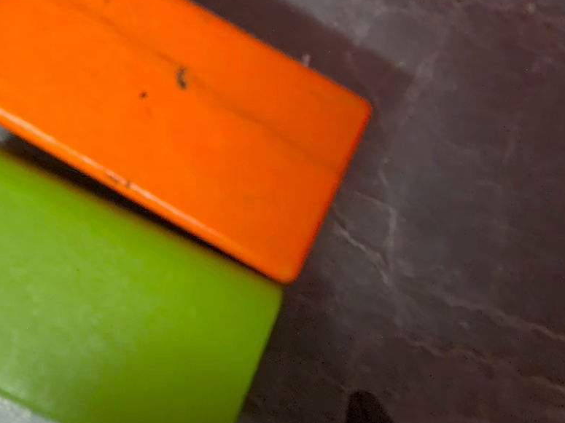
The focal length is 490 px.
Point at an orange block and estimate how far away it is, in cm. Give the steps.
Pixel: (99, 64)
Edge pixels: (116, 190), (214, 16)
Span in the image = sqrt((214 - 116)^2 + (190 - 16)^2) = 200 px
Real span ≈ 2.9 cm
Depth = focal length * real span / span in the image = 490 * 2.9 / 200 = 7.1 cm
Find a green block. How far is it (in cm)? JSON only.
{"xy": [6, 277], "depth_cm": 7.2}
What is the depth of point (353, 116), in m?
0.077
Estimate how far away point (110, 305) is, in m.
0.072
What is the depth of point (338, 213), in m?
0.105
